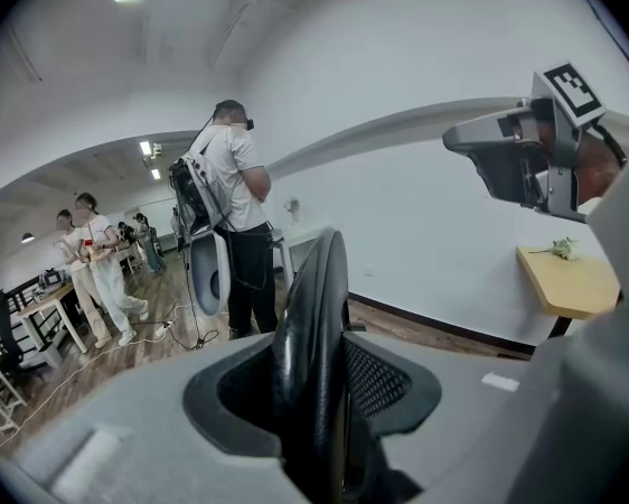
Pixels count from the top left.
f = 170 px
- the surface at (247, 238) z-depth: 37.4 inches
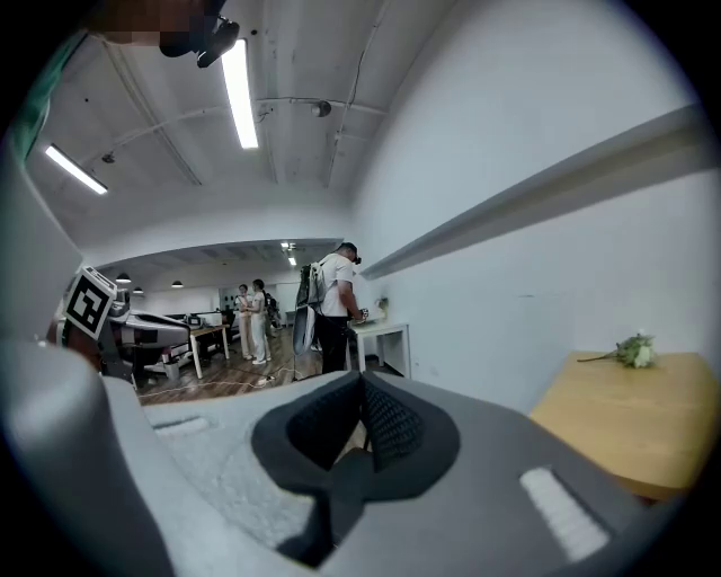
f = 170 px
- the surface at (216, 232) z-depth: 89.1 inches
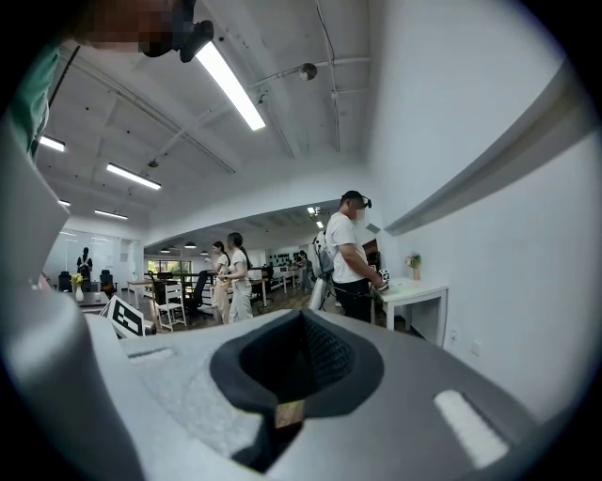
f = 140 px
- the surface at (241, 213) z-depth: 113.8 inches
